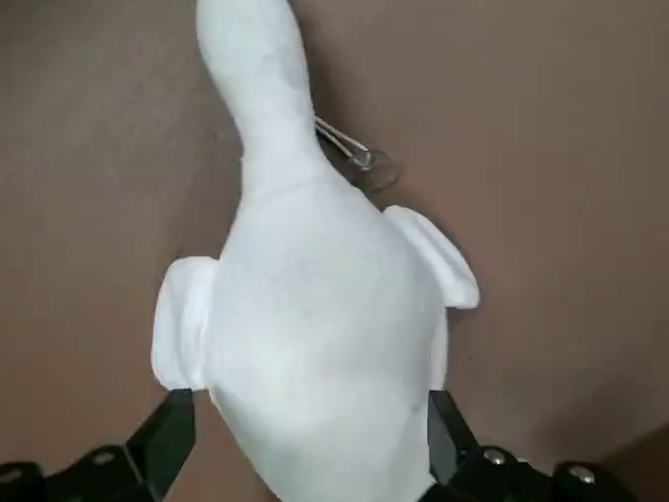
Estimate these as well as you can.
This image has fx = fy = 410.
The displacement from the fingertips to the goose at column 304, row 335 in the end-effector frame is 0 cm left, 2 cm up and 0 cm forward.
